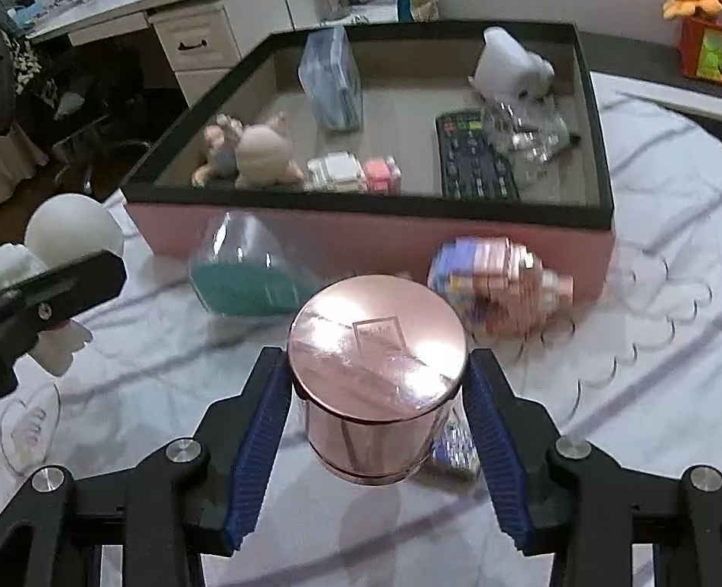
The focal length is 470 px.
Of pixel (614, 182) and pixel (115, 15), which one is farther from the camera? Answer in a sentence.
Between pixel (115, 15) and pixel (614, 182), the greater distance from the camera belongs to pixel (115, 15).
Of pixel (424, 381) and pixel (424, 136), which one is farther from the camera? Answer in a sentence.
Between pixel (424, 136) and pixel (424, 381), the greater distance from the camera belongs to pixel (424, 136).
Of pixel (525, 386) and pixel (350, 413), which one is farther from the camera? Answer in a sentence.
Between pixel (350, 413) and pixel (525, 386), the greater distance from the camera belongs to pixel (525, 386).
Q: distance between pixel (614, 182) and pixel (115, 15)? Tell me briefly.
Straight-line distance, pixel (614, 182) to pixel (115, 15): 149.3 cm.
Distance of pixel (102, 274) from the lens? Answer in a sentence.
Pixel (102, 274) appears at a camera distance of 15.1 cm.
